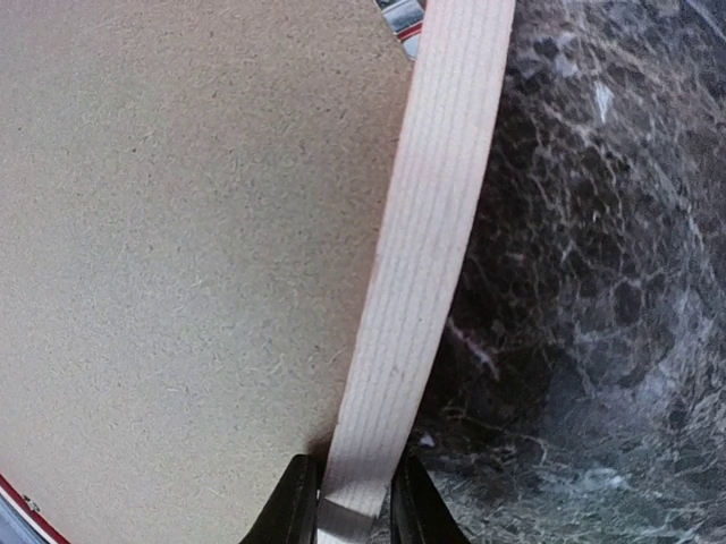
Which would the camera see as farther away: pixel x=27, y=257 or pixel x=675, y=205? pixel x=27, y=257
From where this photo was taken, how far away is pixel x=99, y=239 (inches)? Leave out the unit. 4
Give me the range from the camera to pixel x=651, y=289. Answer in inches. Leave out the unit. 3
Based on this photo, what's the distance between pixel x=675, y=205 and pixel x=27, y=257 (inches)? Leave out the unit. 8
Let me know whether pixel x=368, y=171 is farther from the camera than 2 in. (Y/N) Y
